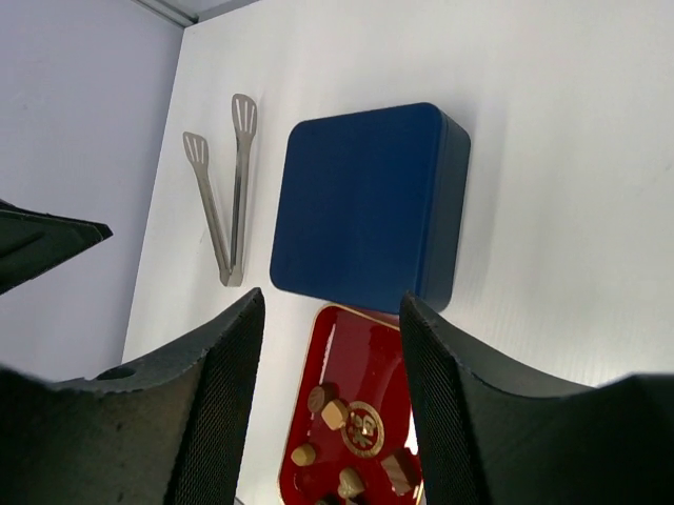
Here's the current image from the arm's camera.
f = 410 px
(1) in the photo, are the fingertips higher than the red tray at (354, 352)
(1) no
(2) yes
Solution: 2
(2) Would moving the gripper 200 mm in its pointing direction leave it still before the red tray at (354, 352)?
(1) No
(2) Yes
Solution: 1
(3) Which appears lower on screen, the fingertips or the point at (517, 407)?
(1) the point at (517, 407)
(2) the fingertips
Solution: 1
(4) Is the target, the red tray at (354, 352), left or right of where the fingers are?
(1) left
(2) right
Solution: 2
